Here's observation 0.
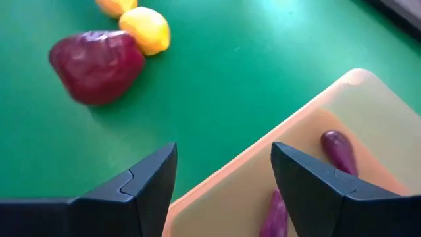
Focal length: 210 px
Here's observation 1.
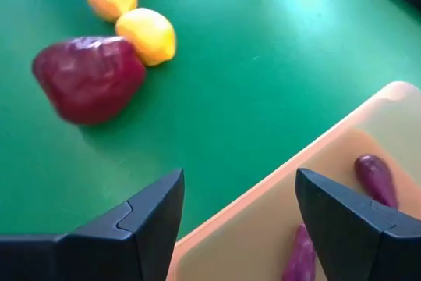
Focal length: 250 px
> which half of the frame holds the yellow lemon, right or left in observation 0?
Left.
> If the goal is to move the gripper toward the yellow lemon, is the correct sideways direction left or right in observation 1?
Left.
